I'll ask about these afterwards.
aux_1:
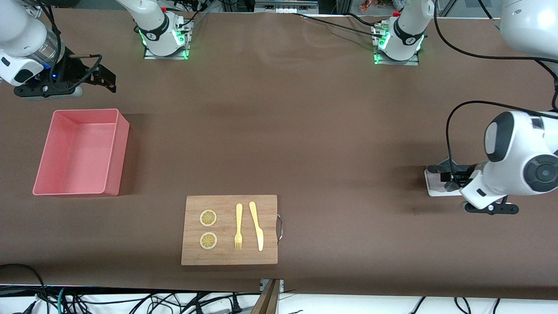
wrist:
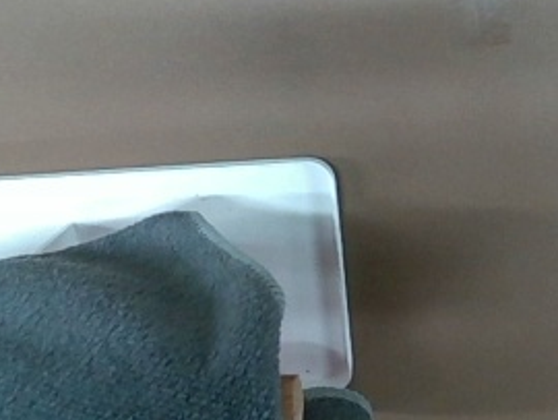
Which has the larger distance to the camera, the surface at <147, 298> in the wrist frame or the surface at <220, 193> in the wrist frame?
the surface at <220, 193> in the wrist frame
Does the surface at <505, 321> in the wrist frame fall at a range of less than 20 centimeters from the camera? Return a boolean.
false
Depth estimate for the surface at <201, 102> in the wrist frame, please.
about 32.5 centimeters
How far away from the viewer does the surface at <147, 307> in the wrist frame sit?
about 24.3 centimeters
